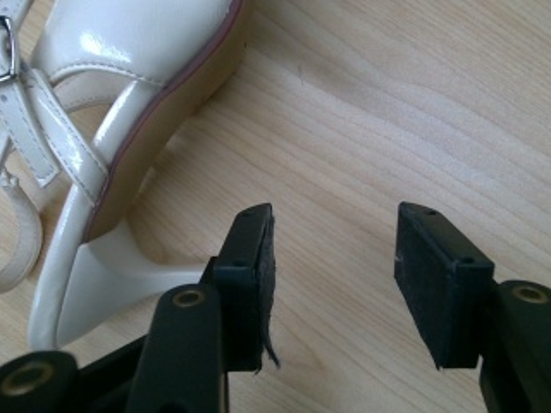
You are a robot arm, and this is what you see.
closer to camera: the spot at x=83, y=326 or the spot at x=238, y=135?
the spot at x=83, y=326
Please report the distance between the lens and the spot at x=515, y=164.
157 mm
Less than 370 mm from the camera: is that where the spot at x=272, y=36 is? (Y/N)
Y
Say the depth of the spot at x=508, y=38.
163 mm
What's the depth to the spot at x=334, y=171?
164 mm
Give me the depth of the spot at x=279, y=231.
163 mm
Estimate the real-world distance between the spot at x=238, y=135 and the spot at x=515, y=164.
124 mm
